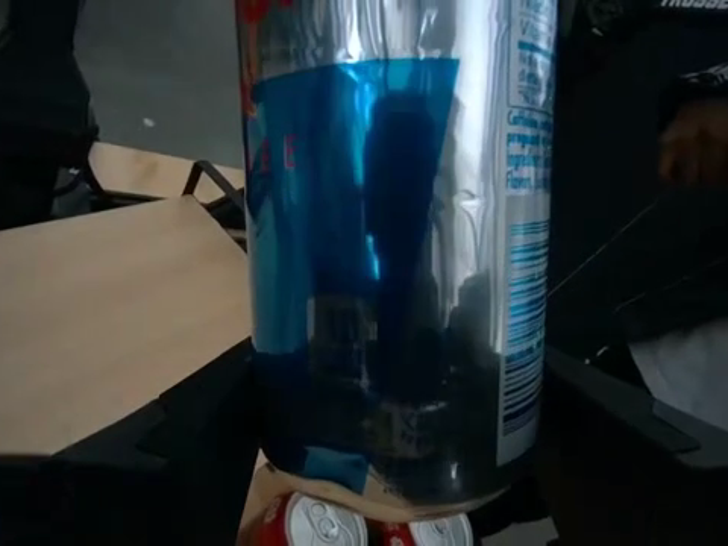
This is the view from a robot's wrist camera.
Give me the range from the camera to the can at (396, 241). Answer in meters.
0.071 m
If I'm looking through this camera, how far away is the surface at (169, 251)? Answer in meters.
0.334 m
In this picture, how far from the camera is the surface at (307, 420)? Answer in meters.
0.078 m
How far would I have to move to get from the can at (396, 241) to the surface at (498, 99) in a straight line? Answer in meters.
0.025 m
Tell me how far into the scene the surface at (464, 446) sits, measured from the camera. Answer in meters.
0.076 m
Given the surface at (498, 99) and the surface at (152, 385), return the one closer to the camera.
The surface at (498, 99)
What's the depth to the surface at (458, 90)? Answer in meters.
0.069 m
Tell me the distance from the viewpoint to the surface at (282, 399). Answer in meters.
0.079 m
